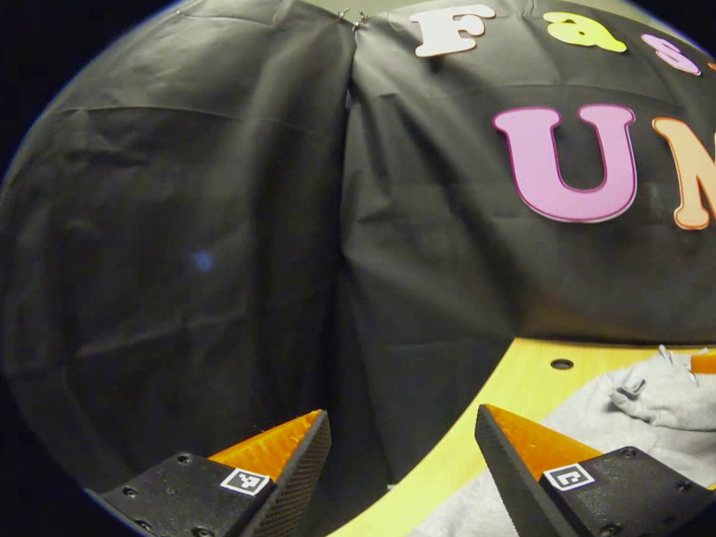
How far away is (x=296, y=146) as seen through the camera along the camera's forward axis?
20.46 inches

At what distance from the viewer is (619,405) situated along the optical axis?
0.240 metres

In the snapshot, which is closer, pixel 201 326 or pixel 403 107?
pixel 201 326

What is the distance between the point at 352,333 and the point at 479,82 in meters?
0.816

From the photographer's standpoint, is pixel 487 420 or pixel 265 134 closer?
pixel 487 420

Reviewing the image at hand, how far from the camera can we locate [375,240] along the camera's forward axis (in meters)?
0.703

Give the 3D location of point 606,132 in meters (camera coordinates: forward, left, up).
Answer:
(0.362, -0.513, 0.359)

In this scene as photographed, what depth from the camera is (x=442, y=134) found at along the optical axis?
0.602 m

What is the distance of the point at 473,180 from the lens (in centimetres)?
58.6

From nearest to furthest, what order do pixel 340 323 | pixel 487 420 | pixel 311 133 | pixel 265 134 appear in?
1. pixel 487 420
2. pixel 265 134
3. pixel 311 133
4. pixel 340 323

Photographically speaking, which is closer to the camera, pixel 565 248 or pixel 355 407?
pixel 565 248

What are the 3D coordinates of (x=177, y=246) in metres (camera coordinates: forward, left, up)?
(0.342, 0.257, 0.039)

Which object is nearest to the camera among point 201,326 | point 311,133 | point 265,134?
point 201,326

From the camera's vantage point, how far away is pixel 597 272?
45.8 centimetres

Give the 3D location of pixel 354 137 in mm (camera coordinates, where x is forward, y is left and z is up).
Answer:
(707, 22, 410)

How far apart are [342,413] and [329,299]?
34.5 cm

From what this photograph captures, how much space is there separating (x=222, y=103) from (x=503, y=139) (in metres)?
0.587

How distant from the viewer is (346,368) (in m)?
0.682

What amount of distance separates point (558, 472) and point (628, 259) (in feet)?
2.098

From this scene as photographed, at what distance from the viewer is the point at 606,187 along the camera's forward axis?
0.403 m

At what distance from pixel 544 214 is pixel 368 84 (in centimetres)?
62.8

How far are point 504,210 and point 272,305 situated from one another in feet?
1.751

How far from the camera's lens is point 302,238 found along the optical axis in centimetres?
55.5
